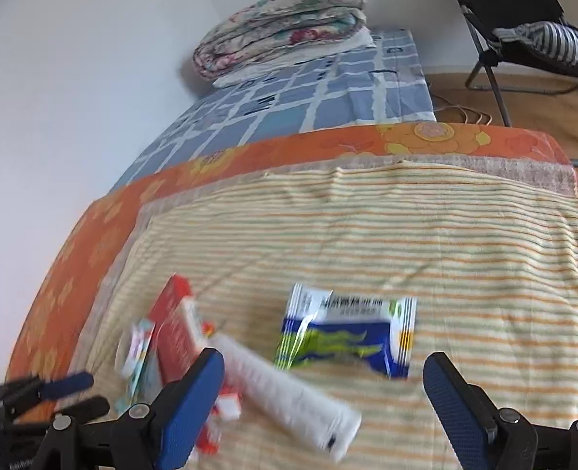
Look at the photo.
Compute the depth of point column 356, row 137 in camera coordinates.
Measured from the camera, point column 356, row 137 is 431 millimeters away.

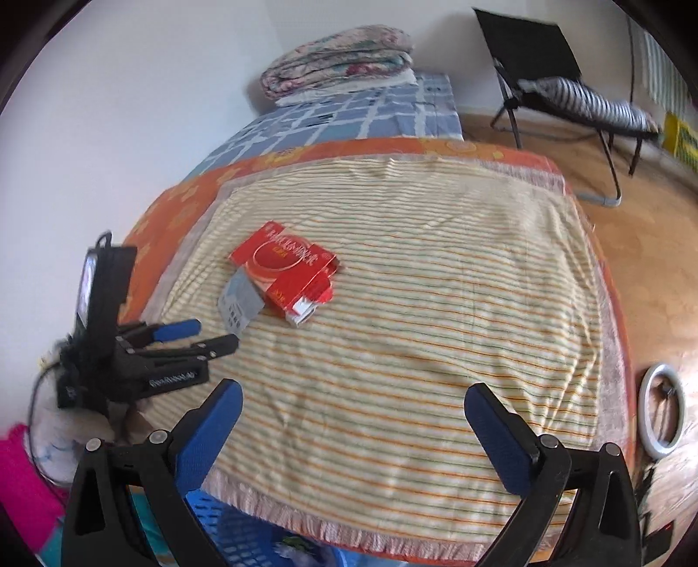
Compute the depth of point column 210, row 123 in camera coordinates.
Measured from the camera, point column 210, row 123 is 880 millimeters away.

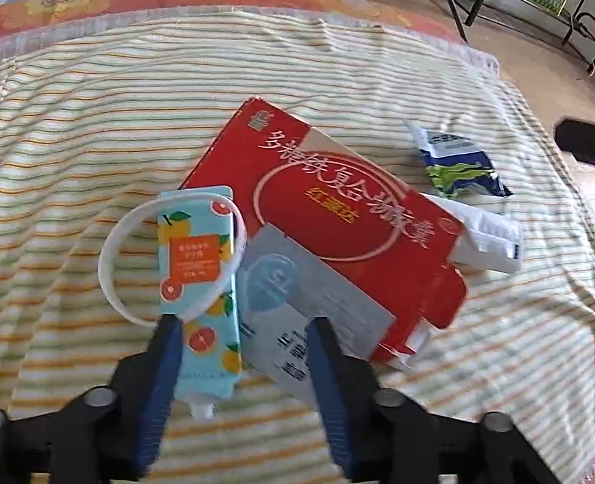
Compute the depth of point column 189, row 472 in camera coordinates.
Measured from the camera, point column 189, row 472 is 137 millimeters away.

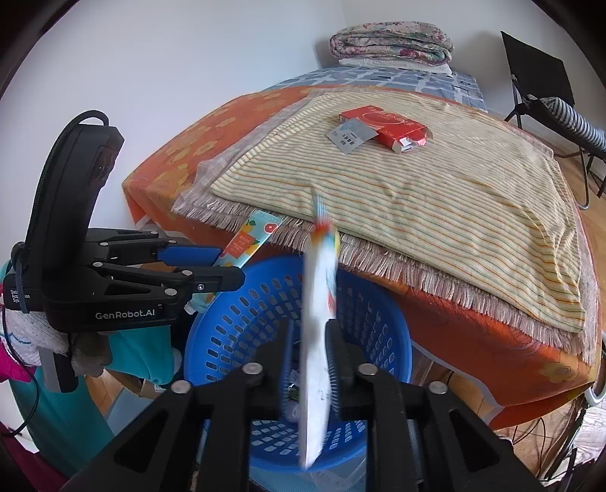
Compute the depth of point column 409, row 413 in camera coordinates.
Measured from the camera, point column 409, row 413 is 63 millimeters away.

